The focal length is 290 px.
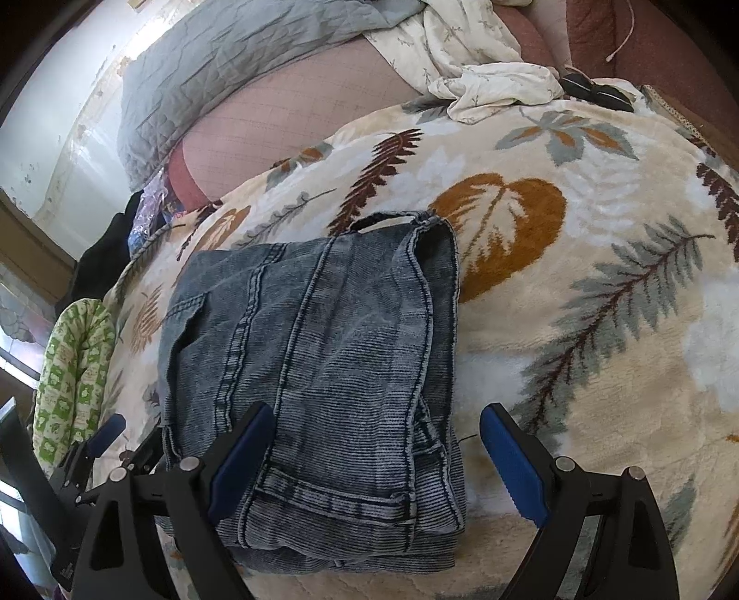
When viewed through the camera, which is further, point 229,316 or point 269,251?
point 269,251

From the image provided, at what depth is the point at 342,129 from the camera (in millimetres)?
369

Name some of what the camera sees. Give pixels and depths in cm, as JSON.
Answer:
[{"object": "leaf-print blanket", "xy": [578, 222], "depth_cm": 15.5}, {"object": "pants", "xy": [324, 369], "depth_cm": 12.7}]

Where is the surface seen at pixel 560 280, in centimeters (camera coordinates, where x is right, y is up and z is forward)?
(11.4, 2.7, 14.6)

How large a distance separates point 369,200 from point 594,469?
0.27m

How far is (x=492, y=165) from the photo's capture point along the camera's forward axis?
21.4 cm

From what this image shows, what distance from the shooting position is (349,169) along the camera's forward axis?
1.000 feet

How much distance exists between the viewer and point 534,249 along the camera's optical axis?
0.16 metres

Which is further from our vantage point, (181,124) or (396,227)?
(181,124)

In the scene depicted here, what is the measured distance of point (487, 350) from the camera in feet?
0.49

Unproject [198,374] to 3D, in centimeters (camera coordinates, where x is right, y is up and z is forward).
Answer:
(-9.8, -2.8, 13.5)

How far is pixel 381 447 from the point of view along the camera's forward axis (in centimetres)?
10.0

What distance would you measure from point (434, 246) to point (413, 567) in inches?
6.66

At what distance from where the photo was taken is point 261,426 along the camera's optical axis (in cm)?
9.7

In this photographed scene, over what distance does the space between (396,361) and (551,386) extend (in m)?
0.08

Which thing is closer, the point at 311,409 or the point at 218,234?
the point at 311,409

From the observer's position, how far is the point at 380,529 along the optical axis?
8.5cm

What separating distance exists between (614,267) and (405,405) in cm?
16.0
